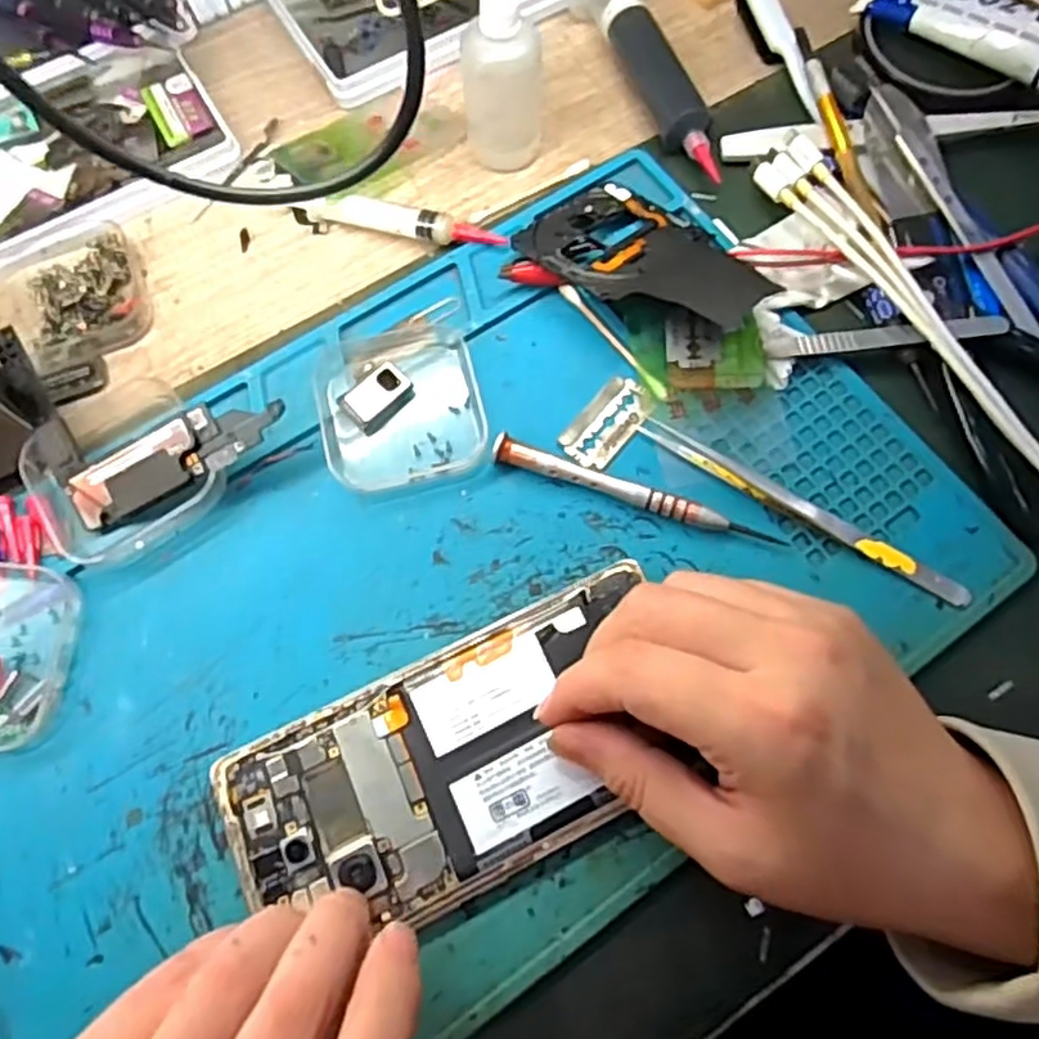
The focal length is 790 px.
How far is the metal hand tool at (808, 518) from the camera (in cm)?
30.4
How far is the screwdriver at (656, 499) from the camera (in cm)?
30.5
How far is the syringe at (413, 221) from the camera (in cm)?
36.0
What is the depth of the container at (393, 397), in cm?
32.4
